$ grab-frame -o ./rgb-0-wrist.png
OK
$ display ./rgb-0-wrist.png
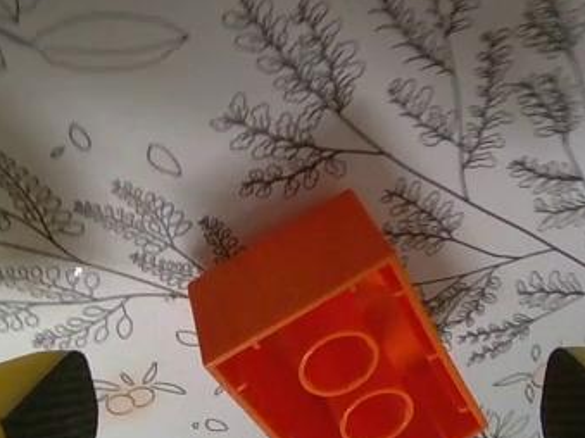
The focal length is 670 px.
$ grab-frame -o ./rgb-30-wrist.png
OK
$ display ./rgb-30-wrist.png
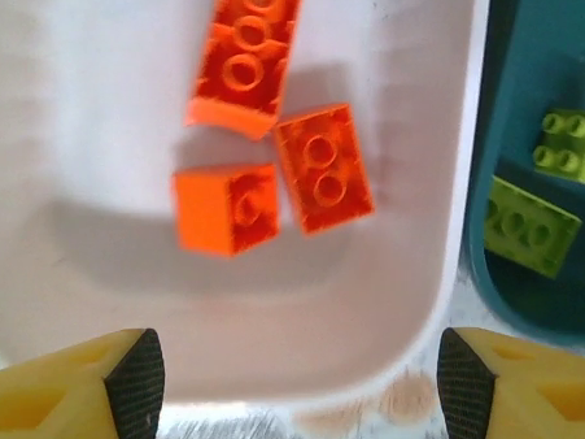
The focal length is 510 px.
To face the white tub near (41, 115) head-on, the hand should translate 102 mm left and 3 mm up.
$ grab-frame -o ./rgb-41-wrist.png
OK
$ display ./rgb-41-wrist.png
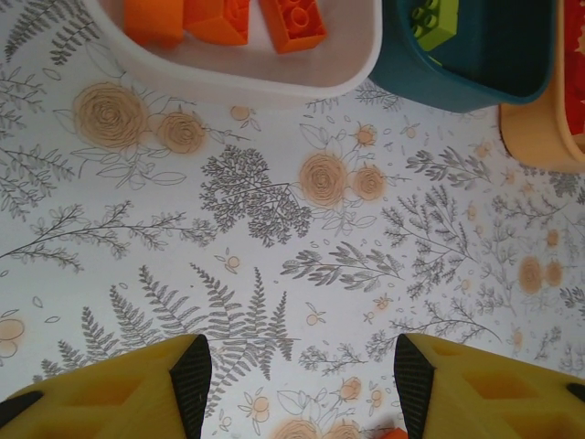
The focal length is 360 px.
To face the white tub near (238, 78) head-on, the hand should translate 31 mm left and 58 mm up.
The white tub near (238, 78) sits 176 mm from the camera.
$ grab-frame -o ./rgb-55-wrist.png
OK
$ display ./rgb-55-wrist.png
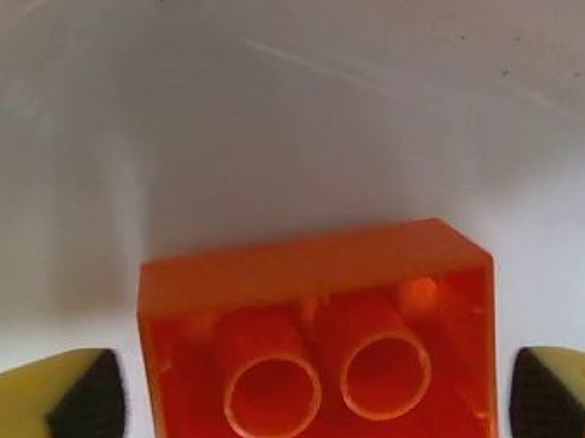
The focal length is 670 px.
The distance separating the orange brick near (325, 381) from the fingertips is 2 mm.
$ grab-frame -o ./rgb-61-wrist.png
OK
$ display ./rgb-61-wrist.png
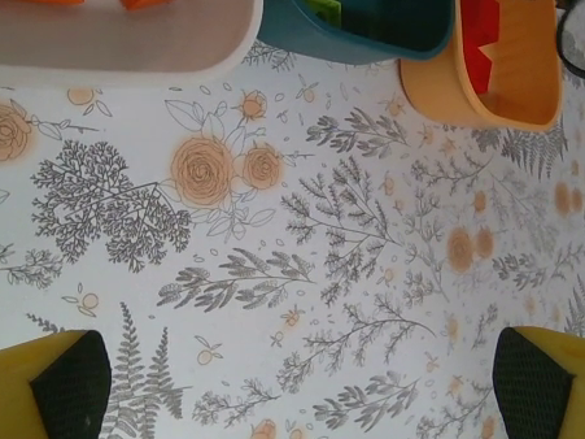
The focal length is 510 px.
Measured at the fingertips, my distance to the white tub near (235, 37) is 178 mm.
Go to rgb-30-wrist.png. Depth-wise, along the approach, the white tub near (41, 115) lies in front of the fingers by 120 mm.
